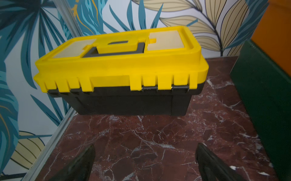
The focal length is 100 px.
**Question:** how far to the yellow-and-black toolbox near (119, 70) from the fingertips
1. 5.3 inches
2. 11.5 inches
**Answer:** 1. 5.3 inches

